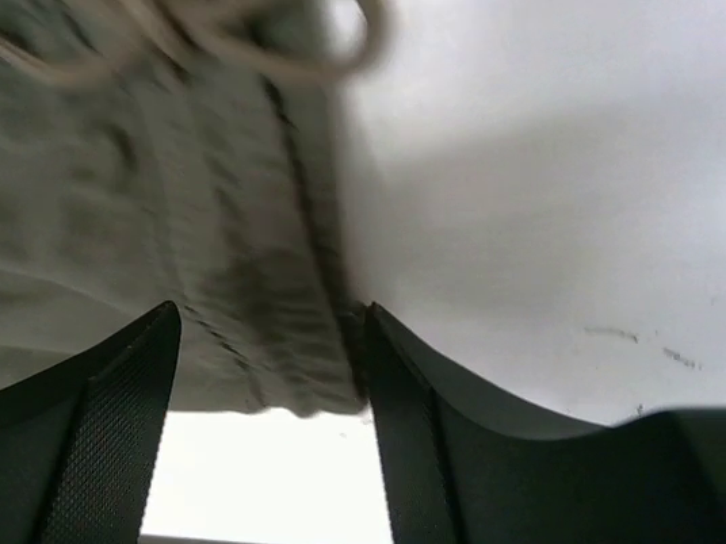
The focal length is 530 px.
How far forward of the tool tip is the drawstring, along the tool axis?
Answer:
0.05m.
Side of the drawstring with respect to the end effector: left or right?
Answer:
Left.
